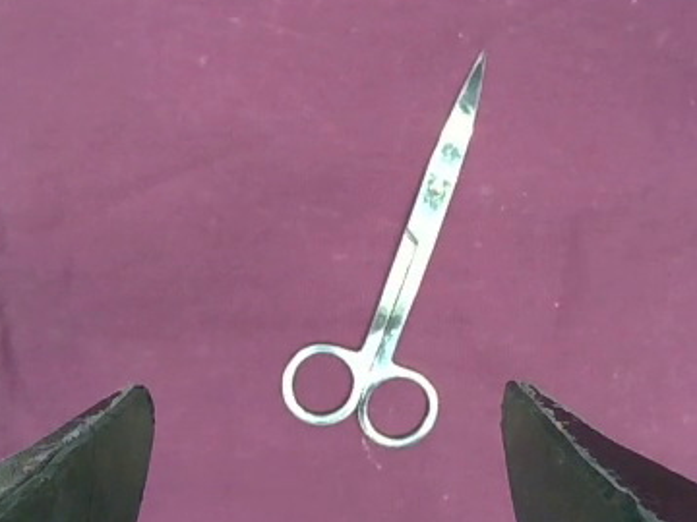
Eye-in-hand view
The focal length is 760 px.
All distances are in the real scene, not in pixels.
**Question:** Let me check the distance from the spot at pixel (82, 238) to the spot at pixel (446, 333). A rough figure will do.
**Answer:** 13 cm

**Question:** So how far is the spot at pixel (407, 358) from the spot at pixel (119, 275)? A rough figure will do.
**Answer:** 10 cm

**Question:** how far is it the spot at pixel (293, 403) to the spot at pixel (589, 374)
A rough figure will do.
**Answer:** 10 cm

**Question:** what is distance of the spot at pixel (51, 4) to the camera
A rough figure will do.
**Answer:** 24 cm

